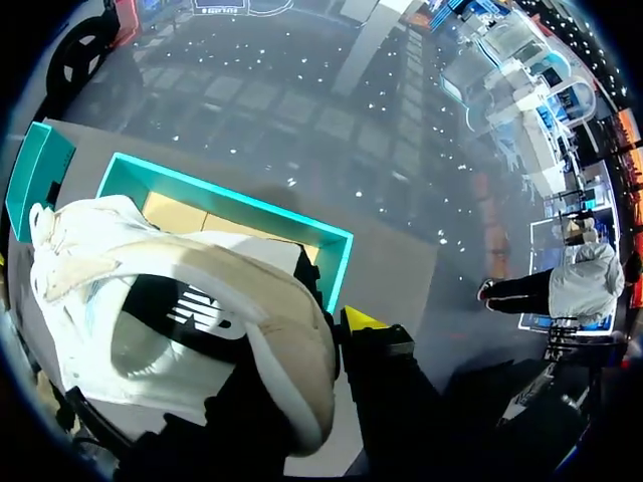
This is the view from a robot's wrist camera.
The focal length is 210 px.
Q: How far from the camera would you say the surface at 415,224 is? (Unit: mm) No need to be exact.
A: 462 mm
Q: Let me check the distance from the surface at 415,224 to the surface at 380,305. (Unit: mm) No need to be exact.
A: 200 mm
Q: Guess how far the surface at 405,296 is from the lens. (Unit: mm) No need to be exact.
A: 430 mm
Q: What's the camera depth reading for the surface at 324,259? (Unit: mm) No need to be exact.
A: 324 mm
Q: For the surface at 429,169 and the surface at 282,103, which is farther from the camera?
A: The surface at 429,169
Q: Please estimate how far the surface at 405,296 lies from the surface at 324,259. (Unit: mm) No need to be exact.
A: 229 mm
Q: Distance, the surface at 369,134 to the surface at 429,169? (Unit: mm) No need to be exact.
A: 189 mm
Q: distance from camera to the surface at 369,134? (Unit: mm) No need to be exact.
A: 460 mm
